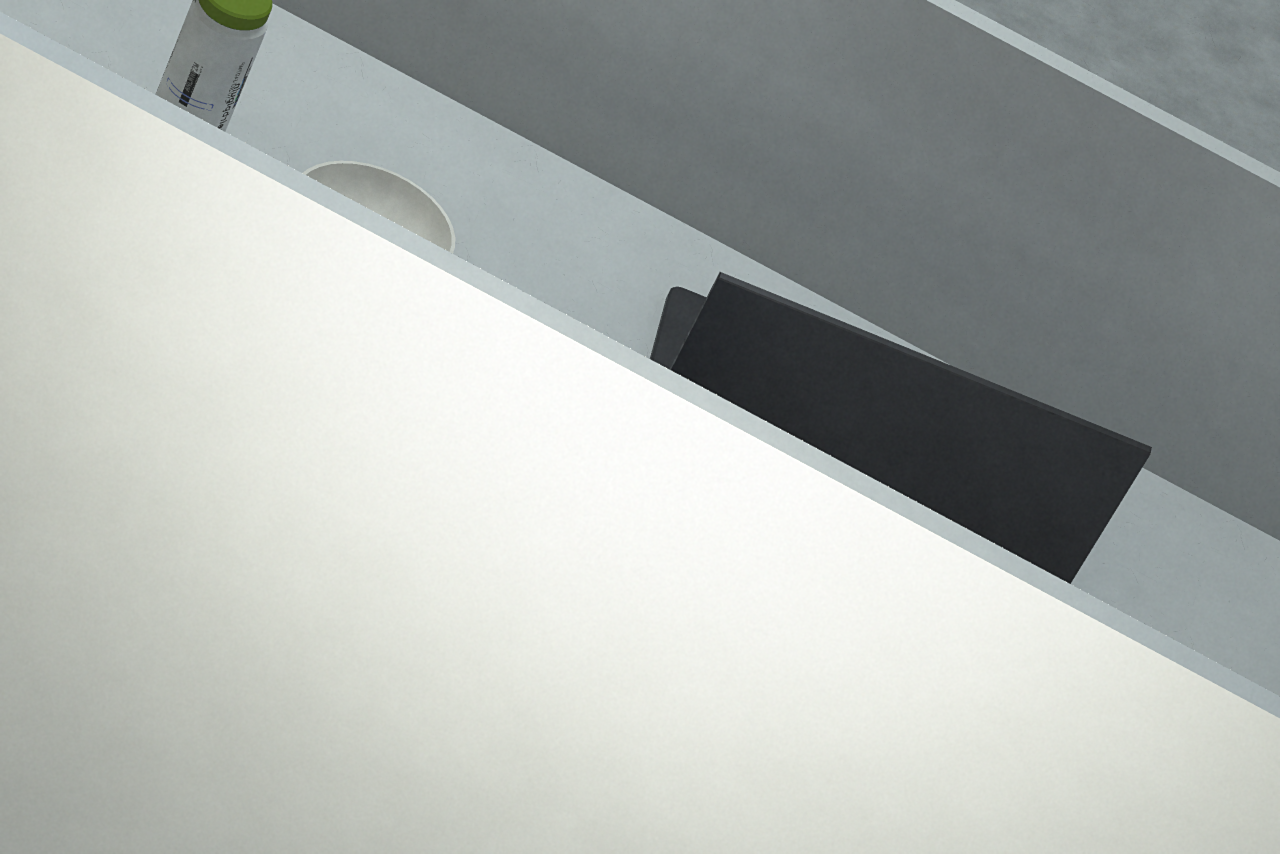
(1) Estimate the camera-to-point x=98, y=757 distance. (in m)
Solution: 3.72 meters
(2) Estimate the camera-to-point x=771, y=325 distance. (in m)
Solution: 4.09 meters
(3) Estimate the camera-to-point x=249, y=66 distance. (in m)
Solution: 4.28 meters
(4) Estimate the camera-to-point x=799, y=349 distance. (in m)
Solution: 4.10 meters
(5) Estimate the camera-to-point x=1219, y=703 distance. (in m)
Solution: 3.40 meters
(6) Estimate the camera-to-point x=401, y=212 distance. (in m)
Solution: 4.32 meters
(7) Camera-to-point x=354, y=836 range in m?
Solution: 3.69 meters
